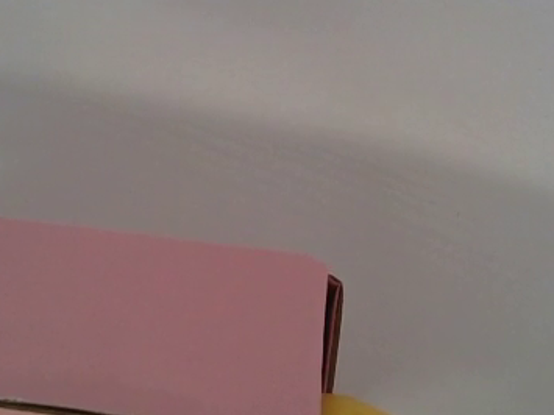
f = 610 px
Is the spot at pixel (214, 95) in front of the spot at pixel (498, 347), as seen from the camera? (yes/no)
No.

Is the spot at pixel (390, 342) in front of the spot at pixel (33, 7), as seen from the camera? (yes/no)
Yes.

Let me know the depth of the spot at pixel (292, 152).
Around 8.5 inches.

